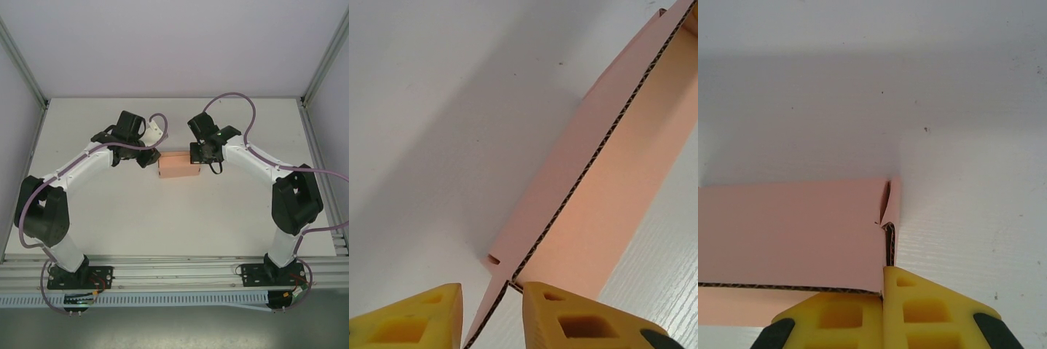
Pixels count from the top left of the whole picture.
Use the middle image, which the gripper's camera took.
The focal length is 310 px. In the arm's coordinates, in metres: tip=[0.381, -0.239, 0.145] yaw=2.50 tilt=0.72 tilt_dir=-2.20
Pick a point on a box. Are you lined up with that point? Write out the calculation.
Box: pixel (629, 163)
Going straight down, the gripper lands at: (494, 280)
Offset right in the picture ≈ 0.061 m
Offset up in the picture ≈ 0.054 m
Picture right, in the arm's axes = (cos(yaw), sin(yaw)) = (cos(2.50), sin(2.50)) = (-0.801, 0.598)
Picture up, in the arm's axes = (-sin(yaw), cos(yaw)) = (-0.598, -0.801)
Move = offset right · picture right + offset up · picture up = 0.061 · (-0.801, 0.598) + 0.054 · (-0.598, -0.801) = (-0.081, -0.007) m
Target = tip + move = (0.381, -0.239) + (-0.081, -0.007) = (0.300, -0.246) m
Length of the move = √((-0.081)² + (-0.007)²) = 0.081 m
Lined up (within 0.02 m)? 0.081 ≥ 0.02, so no
